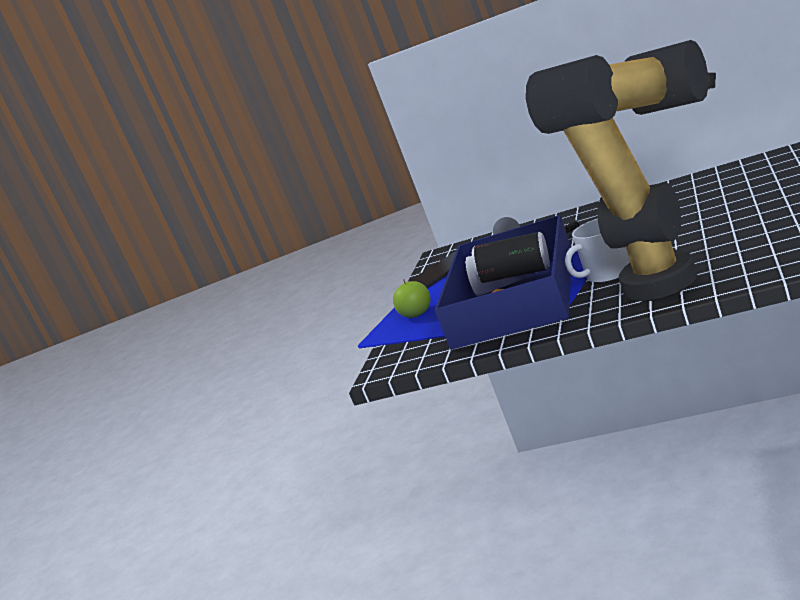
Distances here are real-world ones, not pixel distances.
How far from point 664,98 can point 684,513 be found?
994 mm

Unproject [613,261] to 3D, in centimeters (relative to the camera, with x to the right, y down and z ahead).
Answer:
(35.1, -6.3, 158.3)

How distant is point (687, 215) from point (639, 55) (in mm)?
417

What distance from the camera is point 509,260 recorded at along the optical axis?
1.621 meters

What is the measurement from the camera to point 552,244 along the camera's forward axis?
1.784 meters

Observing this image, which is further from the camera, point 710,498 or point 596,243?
point 710,498

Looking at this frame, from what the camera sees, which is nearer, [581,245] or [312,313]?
[581,245]

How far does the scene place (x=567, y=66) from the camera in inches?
51.49

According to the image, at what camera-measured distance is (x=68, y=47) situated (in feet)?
16.250

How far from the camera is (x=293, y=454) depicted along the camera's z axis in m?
2.991

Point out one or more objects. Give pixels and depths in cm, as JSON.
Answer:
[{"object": "can", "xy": [510, 257], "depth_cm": 162.0}]

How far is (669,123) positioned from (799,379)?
0.690 metres

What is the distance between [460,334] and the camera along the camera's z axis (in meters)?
1.563

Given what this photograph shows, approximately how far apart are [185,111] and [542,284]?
395.4 centimetres

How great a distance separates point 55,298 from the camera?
17.631 ft

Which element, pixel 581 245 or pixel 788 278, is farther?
pixel 581 245

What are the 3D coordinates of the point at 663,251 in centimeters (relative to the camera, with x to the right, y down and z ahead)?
(39.9, -7.3, 146.0)

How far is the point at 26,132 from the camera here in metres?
5.077
